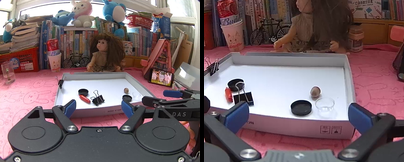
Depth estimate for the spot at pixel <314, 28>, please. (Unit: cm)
44.8
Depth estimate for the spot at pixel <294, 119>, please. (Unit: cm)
21.1
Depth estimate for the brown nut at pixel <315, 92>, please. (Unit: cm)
30.3
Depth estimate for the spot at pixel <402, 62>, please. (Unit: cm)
33.3
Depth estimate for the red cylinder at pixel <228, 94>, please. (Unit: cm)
30.4
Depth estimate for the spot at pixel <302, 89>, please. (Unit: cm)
33.5
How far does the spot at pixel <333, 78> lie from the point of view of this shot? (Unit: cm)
36.6
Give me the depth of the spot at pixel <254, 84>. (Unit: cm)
35.5
